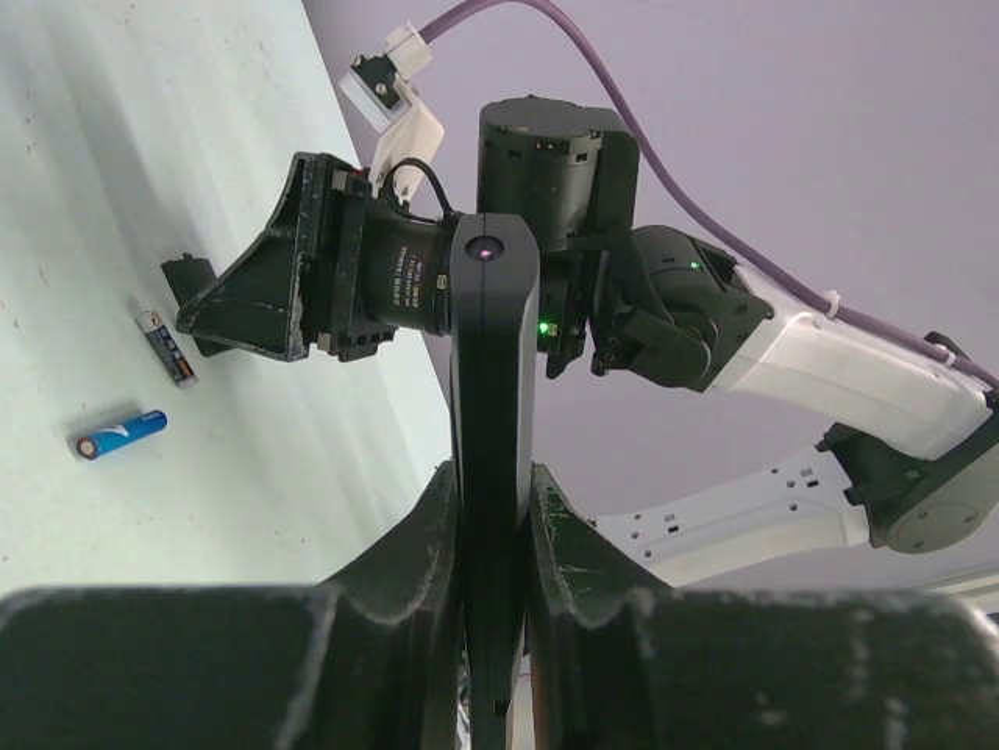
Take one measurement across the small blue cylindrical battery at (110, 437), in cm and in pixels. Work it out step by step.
True size ≈ 4.2 cm
Endpoints: (78, 452), (164, 415)
Size in pixels = √((164 - 78)² + (452 - 415)²) = 94 px
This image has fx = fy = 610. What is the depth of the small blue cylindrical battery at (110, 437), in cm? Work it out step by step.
Depth = focal length × true size / size in pixels = 610 × 4.2 / 94 = 27.3 cm
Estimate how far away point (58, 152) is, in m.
0.293
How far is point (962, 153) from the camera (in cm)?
68.1
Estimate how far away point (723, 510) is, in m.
0.448
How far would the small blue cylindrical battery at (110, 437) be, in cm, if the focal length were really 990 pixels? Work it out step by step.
Depth = focal length × true size / size in pixels = 990 × 4.2 / 94 = 44.2 cm
